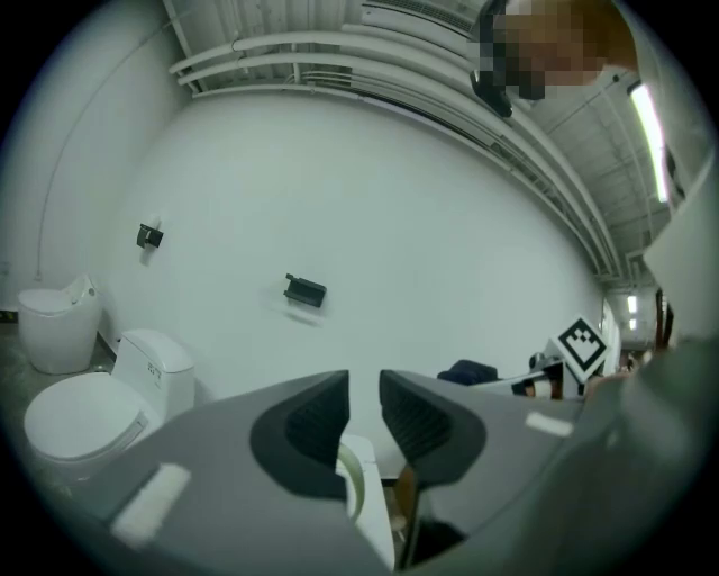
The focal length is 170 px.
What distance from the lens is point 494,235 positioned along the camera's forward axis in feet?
3.213

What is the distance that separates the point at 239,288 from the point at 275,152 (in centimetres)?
85.7

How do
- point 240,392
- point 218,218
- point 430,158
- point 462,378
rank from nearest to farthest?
point 462,378, point 240,392, point 218,218, point 430,158

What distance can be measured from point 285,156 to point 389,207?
71.0cm

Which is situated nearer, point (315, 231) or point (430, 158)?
point (315, 231)

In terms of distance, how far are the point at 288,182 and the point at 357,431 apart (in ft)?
4.592

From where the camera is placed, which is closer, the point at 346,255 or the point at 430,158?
the point at 346,255

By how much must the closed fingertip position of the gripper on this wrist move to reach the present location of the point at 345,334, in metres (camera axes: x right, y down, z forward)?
(-0.090, 0.173, 0.668)

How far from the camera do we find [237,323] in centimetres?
71.0

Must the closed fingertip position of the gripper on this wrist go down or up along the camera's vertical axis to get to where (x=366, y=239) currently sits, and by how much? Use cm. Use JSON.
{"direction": "up", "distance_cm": 29.7}

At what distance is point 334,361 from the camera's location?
756 millimetres

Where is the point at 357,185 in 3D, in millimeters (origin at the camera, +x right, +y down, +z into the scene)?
(-29, -574, 868)

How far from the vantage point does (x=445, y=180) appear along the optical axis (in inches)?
38.03

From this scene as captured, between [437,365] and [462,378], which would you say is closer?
[462,378]

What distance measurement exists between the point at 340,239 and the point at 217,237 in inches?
26.99

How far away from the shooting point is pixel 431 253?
2.903 feet

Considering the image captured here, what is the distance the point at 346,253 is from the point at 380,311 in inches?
12.84

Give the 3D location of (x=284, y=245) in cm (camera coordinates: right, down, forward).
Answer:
(-38.6, -20.3, 78.0)

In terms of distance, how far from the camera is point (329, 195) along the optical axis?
0.838 metres

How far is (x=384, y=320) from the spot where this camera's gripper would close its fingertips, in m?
0.716

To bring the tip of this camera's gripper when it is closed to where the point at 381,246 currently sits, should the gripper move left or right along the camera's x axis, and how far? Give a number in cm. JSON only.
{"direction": "right", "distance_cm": 8.7}

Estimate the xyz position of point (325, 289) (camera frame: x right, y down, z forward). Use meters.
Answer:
(-0.161, 0.012, 0.710)

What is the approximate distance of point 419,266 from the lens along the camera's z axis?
0.866 meters

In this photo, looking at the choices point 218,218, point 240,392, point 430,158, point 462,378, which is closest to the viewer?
point 462,378

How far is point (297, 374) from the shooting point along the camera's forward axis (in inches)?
28.52

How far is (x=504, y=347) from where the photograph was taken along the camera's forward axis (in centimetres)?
90.4

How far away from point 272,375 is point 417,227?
3.530ft
